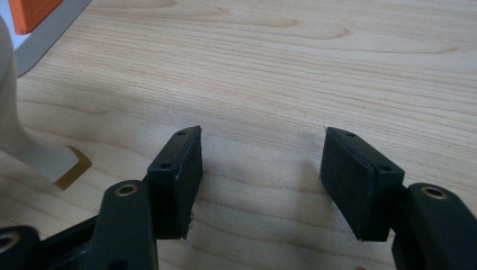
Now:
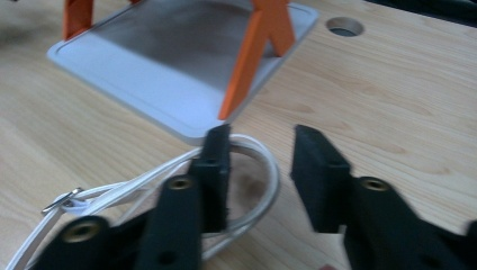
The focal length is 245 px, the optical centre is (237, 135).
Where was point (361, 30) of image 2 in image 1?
out of view
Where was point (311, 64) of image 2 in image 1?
out of view
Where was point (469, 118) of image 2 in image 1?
out of view
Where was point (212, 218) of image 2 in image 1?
on the gripper
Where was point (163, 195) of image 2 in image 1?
on the gripper
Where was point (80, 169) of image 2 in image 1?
out of view
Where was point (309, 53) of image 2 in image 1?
out of view
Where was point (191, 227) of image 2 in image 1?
on the gripper
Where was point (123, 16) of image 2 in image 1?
out of view
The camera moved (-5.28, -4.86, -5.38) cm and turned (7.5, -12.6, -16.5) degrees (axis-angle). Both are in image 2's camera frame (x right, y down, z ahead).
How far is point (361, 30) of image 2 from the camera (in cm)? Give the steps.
Same point in image 1: out of view, so can't triangulate
Estimated depth ≈ 31.7 cm
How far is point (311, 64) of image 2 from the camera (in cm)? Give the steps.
Same point in image 1: out of view, so can't triangulate
Estimated depth ≈ 27.6 cm
